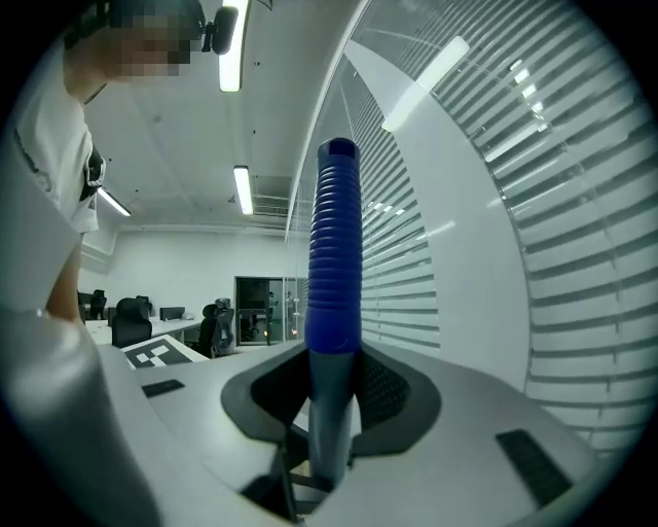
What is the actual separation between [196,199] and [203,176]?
0.81m

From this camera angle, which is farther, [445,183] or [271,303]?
[271,303]

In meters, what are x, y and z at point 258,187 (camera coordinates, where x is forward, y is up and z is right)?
(3.152, 1.725, -1.673)

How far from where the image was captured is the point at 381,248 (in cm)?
28.1

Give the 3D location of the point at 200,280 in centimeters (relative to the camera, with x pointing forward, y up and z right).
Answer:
(304.3, -40.7, -311.2)

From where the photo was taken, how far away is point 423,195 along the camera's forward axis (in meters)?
0.19

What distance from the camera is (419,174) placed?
18.7 centimetres

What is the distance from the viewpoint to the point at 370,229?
0.32 meters

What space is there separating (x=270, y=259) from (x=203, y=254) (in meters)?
1.72

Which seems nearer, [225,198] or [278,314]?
[225,198]

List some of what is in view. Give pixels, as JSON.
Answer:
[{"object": "blue grip", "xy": [336, 257]}, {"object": "pole", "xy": [330, 433]}]

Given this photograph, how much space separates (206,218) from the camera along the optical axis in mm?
3184

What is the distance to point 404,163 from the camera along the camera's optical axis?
214 millimetres

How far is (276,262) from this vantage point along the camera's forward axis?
3.87 meters

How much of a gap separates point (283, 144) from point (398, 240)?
3.05 metres

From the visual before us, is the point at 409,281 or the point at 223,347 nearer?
the point at 409,281

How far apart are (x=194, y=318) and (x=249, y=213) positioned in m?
2.67

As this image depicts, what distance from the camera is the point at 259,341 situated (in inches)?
141.30
